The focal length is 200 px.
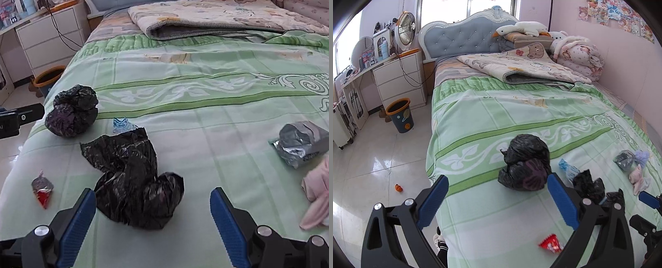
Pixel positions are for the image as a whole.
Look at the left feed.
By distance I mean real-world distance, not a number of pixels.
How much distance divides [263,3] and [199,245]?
145.0 centimetres

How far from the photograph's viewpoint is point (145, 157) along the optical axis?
166 millimetres

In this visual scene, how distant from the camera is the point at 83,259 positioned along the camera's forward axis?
0.466 feet

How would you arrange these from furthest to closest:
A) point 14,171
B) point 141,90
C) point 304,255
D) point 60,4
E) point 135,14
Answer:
1. point 60,4
2. point 135,14
3. point 141,90
4. point 14,171
5. point 304,255

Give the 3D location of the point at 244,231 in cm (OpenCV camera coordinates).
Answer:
(3.6, 4.3, 7.7)

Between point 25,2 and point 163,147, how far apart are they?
187.0 cm

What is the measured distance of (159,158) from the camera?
0.228m

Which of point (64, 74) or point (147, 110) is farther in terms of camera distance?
point (64, 74)

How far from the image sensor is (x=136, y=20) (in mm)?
678

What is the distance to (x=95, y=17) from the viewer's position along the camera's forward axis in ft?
5.034

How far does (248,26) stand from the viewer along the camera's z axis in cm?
56.9

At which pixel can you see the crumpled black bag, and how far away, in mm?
[135, 181], 155 mm

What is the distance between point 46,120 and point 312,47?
2.685 feet

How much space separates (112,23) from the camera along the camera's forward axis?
35.00 inches

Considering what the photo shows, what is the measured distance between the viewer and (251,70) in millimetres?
385

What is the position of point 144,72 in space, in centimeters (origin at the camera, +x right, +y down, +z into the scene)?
(-3.9, -12.2, 38.9)

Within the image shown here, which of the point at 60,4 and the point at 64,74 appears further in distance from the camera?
the point at 60,4

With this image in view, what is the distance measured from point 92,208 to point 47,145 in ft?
0.642
